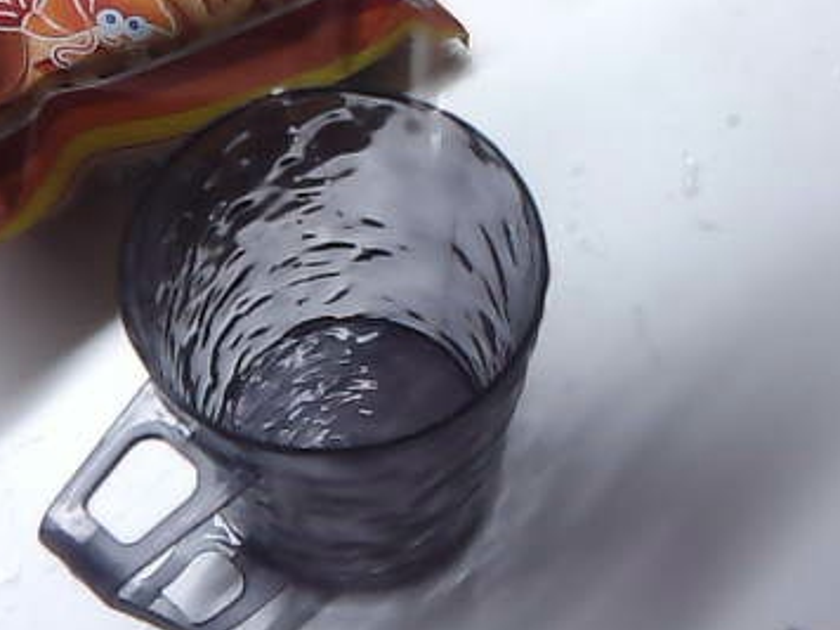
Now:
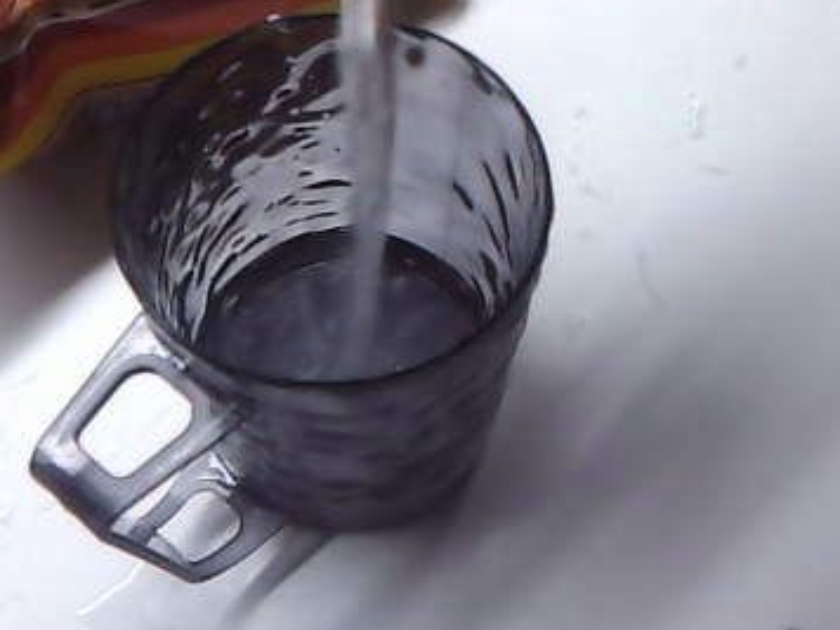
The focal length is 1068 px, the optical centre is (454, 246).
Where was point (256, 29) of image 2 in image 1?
[259, 102]
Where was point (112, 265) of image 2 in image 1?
[119, 327]
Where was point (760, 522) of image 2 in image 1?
[760, 577]
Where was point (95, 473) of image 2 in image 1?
[103, 539]
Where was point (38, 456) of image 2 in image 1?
[48, 523]
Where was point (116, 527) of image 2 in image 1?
[123, 593]
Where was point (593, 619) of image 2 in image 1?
out of view
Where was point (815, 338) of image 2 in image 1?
[811, 392]
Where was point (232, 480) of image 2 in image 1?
[236, 540]
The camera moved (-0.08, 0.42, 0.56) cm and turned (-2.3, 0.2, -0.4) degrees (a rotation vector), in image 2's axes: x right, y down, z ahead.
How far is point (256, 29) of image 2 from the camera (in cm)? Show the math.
In image 1: (259, 102)
Lens distortion: small
With the camera's turn undone = (259, 102) rotated by (2.3, -0.2, 0.4) degrees = (255, 57)
Shift in y = 57 − 29 = 28 px
Pixels from centre = 57 − 246 = -189 px
Depth = (focal length × move down − pixels from centre × move ahead) ÷ shift = (1068 × 0.42 − (-189) × 0.56) ÷ 28 = (448.56 − (-105.84)) ÷ 28 = 554.4 ÷ 28 = 19.8 cm
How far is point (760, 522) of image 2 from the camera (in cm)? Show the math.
In image 1: (760, 577)
Lens distortion: small
With the camera's turn undone = (760, 577) rotated by (2.3, -0.2, 0.4) degrees = (750, 532)
Shift in x = 750 − 760 = -10 px
Pixels from centre = 750 − 454 = 296 px
Depth = (focal length × move right − pixels from centre × move ahead) ÷ shift = (1068 × (-0.08) − 296 × 0.56) ÷ (-10) = (-85.44 − 165.76) ÷ (-10) = -251.2 ÷ (-10) = 25.1 cm
